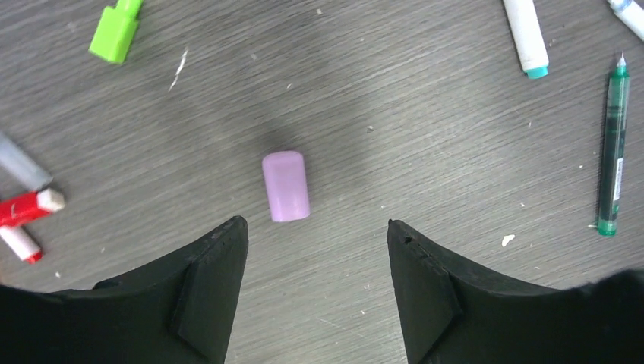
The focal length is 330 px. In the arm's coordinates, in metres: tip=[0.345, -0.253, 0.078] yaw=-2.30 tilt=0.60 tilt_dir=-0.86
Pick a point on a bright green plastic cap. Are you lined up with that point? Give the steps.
Bright green plastic cap: pixel (115, 34)
Spot straight below the gripper: (310, 191)
Gap right in the image: about -0.096 m
Gap up in the image: about 0.085 m
Image right, in the arm's axes = (cos(yaw), sin(yaw)) = (cos(-2.30), sin(-2.30)) = (-0.666, -0.746)
Image up, in the arm's axes = (-sin(yaw), cos(yaw)) = (0.746, -0.666)
Move = gap right * image right + gap up * image up = -0.096 * (-0.666, -0.746) + 0.085 * (0.746, -0.666) = (0.127, 0.015) m
Target = tip + move = (0.345, -0.253) + (0.127, 0.015) = (0.472, -0.238) m
Length of the move = sqrt(0.127^2 + 0.015^2) = 0.128 m
Lined up (within 0.02 m)? 0.128 >= 0.02, so no
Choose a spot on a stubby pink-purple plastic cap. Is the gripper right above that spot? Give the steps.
Stubby pink-purple plastic cap: pixel (285, 186)
Spot straight below the gripper: (310, 191)
Gap right in the image: about -0.015 m
Gap up in the image: about 0.006 m
Image right, in the arm's axes = (cos(yaw), sin(yaw)) = (cos(-2.30), sin(-2.30)) = (-0.666, -0.746)
Image up, in the arm's axes = (-sin(yaw), cos(yaw)) = (0.746, -0.666)
Move = gap right * image right + gap up * image up = -0.015 * (-0.666, -0.746) + 0.006 * (0.746, -0.666) = (0.014, 0.007) m
Target = tip + move = (0.345, -0.253) + (0.014, 0.007) = (0.359, -0.246) m
Length of the move = sqrt(0.014^2 + 0.007^2) = 0.016 m
Lined up (within 0.02 m)? 0.016 < 0.02, so yes
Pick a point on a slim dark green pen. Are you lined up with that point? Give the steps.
Slim dark green pen: pixel (612, 152)
Spot straight below the gripper: (310, 191)
Gap right in the image: about 0.192 m
Gap up in the image: about 0.020 m
Image right, in the arm's axes = (cos(yaw), sin(yaw)) = (cos(-2.30), sin(-2.30)) = (-0.666, -0.746)
Image up, in the arm's axes = (-sin(yaw), cos(yaw)) = (0.746, -0.666)
Move = gap right * image right + gap up * image up = 0.192 * (-0.666, -0.746) + 0.020 * (0.746, -0.666) = (-0.113, -0.157) m
Target = tip + move = (0.345, -0.253) + (-0.113, -0.157) = (0.232, -0.410) m
Length of the move = sqrt((-0.113)^2 + (-0.157)^2) = 0.193 m
Lined up (within 0.02 m)? 0.193 >= 0.02, so no
